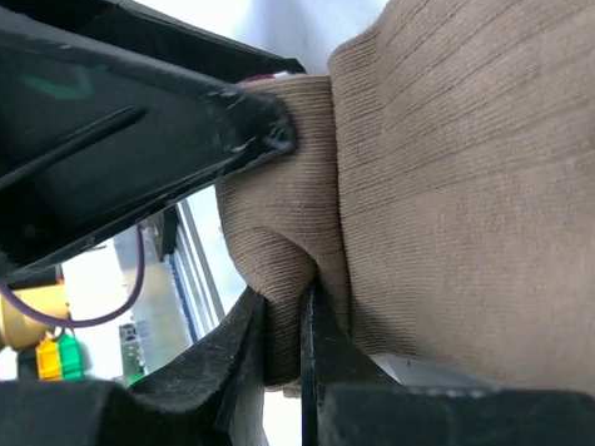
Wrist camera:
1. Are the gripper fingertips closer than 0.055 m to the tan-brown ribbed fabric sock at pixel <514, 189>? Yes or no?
No.
